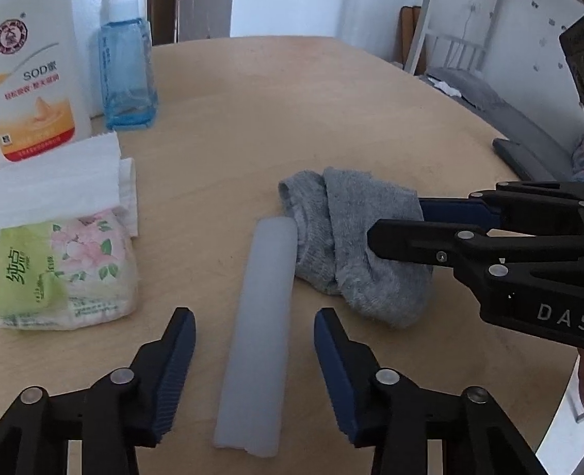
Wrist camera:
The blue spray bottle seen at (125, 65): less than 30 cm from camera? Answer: Yes.
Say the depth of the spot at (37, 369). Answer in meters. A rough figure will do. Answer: 0.09 m.
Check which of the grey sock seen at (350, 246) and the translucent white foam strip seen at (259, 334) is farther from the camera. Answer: The grey sock.
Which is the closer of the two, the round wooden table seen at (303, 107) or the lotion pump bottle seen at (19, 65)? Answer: The lotion pump bottle.
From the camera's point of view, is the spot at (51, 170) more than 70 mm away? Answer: Yes.
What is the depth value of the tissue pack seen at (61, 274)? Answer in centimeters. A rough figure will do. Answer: 11 cm.
